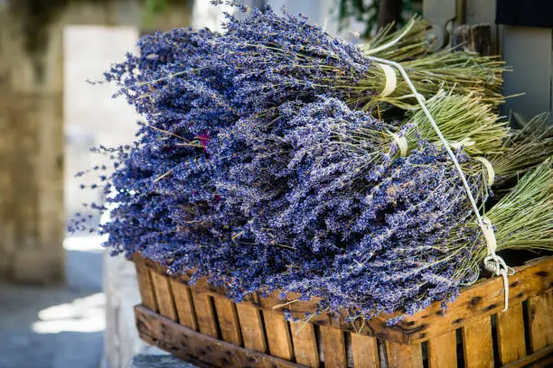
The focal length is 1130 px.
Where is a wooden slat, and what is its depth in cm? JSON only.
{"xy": [510, 334], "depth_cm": 153.9}
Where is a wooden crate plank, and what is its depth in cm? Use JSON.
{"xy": [473, 304], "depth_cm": 145.4}
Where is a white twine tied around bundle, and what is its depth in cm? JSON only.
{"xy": [484, 224], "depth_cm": 145.9}
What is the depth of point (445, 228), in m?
1.407
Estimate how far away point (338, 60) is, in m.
1.486
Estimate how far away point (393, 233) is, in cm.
137.7
